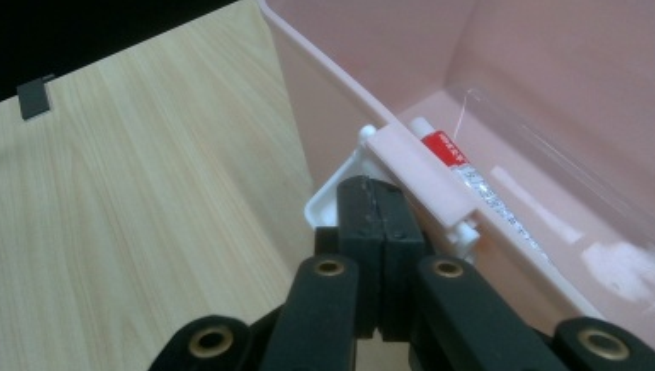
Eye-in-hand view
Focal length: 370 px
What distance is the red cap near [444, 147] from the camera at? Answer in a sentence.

The picture puts the red cap near [444, 147] at a depth of 22.5 cm.

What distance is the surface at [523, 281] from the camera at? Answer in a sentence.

The picture puts the surface at [523, 281] at a depth of 6.9 cm.

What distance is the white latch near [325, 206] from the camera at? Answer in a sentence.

The picture puts the white latch near [325, 206] at a depth of 9.7 cm.

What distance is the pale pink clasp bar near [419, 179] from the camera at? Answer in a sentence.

The picture puts the pale pink clasp bar near [419, 179] at a depth of 8.5 cm.

